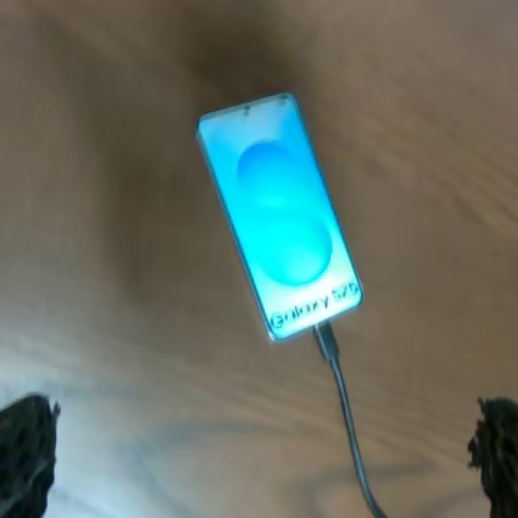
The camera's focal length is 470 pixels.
The physical width of the phone comes out to 7 cm.
Measured along its longest side, the phone is about 14 cm.
